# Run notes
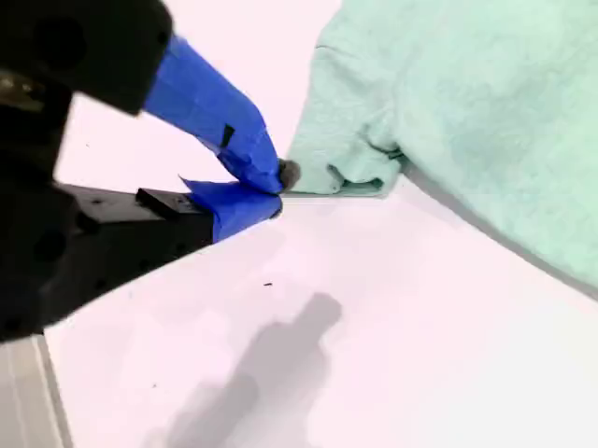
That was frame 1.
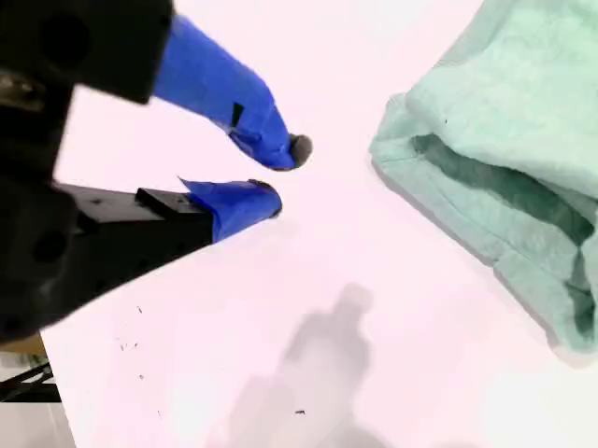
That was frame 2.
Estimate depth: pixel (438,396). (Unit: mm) The depth is 129 millimetres.
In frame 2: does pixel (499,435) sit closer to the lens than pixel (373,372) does Yes.
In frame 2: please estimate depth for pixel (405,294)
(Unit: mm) I'd estimate 142 millimetres.
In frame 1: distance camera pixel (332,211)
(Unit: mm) About 150 millimetres from the camera.
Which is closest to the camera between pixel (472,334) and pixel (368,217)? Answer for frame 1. That would be pixel (472,334).
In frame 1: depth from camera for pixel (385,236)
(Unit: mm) Approximately 136 millimetres.
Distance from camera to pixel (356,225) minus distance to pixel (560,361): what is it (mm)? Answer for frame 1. It's 43 millimetres deeper.
